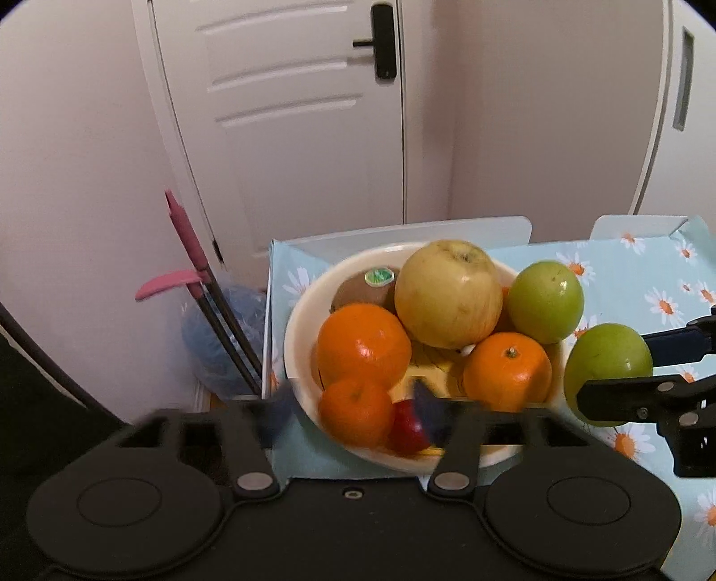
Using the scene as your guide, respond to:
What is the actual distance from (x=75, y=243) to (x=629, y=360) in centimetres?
80.8

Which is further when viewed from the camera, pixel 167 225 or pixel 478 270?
pixel 167 225

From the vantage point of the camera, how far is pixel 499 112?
2.384ft

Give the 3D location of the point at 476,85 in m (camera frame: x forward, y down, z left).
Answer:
(0.790, -0.676, -0.369)

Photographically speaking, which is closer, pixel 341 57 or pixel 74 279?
pixel 74 279

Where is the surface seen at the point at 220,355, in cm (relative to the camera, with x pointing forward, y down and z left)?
(80.4, 12.0, 34.3)

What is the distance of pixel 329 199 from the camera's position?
1.185 m

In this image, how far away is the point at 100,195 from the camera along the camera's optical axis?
1.893ft

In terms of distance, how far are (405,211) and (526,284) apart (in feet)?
3.766

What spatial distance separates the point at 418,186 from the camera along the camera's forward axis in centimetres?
119.0

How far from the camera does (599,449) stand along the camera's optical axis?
61mm

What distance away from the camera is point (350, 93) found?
91.3 centimetres

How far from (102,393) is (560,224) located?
1.049 metres

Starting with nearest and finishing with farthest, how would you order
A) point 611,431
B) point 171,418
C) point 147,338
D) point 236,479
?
point 236,479 → point 171,418 → point 611,431 → point 147,338

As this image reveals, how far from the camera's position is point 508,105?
675 millimetres

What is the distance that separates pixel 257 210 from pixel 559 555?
1266mm

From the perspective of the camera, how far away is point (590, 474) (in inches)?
2.08

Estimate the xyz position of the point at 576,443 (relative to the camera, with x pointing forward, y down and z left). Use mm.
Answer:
(71, 37, -61)

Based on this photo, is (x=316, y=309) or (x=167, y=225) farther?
(x=167, y=225)

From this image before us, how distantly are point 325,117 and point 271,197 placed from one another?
1.153 ft

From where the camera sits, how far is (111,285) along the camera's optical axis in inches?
24.54

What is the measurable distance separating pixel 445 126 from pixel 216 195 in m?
0.859

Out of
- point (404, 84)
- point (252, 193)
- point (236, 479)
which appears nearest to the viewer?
point (236, 479)
